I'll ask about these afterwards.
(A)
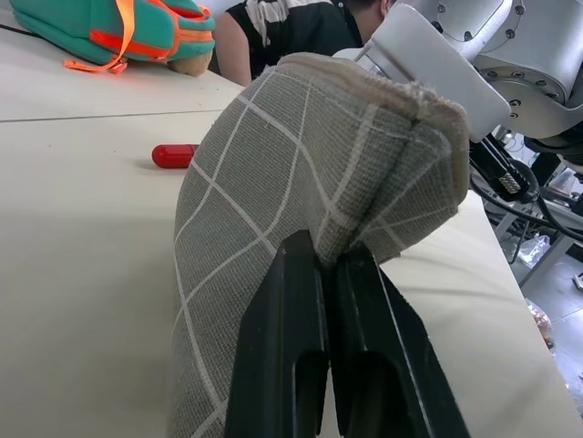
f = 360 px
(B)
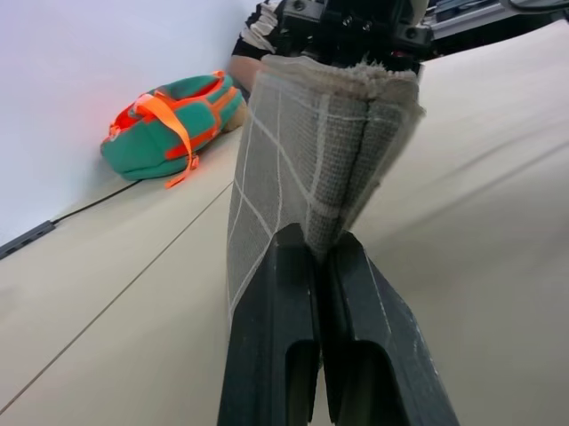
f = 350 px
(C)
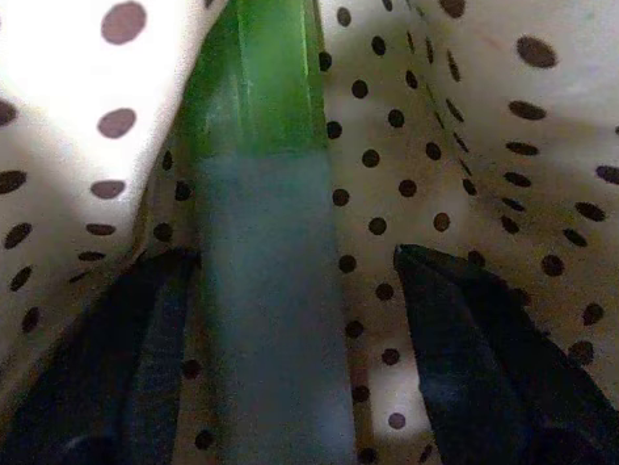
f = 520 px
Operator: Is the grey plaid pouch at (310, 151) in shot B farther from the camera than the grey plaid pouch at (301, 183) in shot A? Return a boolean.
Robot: False
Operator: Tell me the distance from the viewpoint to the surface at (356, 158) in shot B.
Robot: ~6.6 cm.
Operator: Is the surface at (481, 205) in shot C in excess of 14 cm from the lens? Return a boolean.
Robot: False
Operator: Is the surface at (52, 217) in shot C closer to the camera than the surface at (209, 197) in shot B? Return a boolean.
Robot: True
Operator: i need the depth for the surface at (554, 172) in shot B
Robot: ~22.3 cm.
